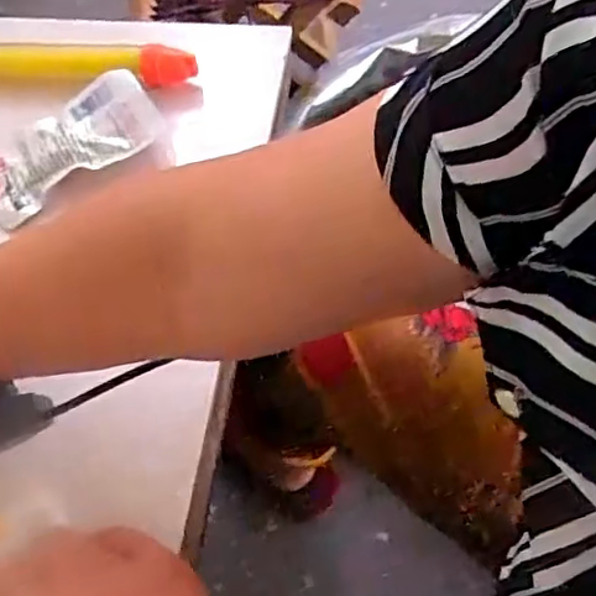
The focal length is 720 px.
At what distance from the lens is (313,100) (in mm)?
1002

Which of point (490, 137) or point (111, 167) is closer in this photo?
point (490, 137)

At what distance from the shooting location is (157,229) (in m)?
0.31

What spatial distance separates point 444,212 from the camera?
0.24 meters

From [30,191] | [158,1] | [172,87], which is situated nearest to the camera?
[30,191]

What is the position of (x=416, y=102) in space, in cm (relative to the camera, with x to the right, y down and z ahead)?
(3.9, -6.4, 23.8)

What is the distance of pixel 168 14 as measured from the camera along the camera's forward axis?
89.9 centimetres

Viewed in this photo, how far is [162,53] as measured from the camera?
0.56 meters

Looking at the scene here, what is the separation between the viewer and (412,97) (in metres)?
0.24

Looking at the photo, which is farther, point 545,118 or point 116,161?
point 116,161

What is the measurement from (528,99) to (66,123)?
42.0cm

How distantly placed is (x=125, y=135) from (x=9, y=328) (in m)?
0.24

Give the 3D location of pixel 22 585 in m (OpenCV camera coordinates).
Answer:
(-0.129, 0.135, 0.335)

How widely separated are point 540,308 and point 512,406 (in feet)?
0.13

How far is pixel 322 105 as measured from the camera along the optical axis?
3.318 feet

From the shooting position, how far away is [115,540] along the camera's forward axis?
359 mm

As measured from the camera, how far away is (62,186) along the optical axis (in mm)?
505

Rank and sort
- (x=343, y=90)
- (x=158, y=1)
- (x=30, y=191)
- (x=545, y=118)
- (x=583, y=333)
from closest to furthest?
1. (x=545, y=118)
2. (x=583, y=333)
3. (x=30, y=191)
4. (x=158, y=1)
5. (x=343, y=90)

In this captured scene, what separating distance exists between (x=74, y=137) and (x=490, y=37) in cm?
37.4

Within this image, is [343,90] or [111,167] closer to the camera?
[111,167]

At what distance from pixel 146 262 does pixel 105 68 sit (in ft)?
1.00

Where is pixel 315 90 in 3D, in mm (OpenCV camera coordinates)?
(25, -287, 1003)

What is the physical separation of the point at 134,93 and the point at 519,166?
1.249ft
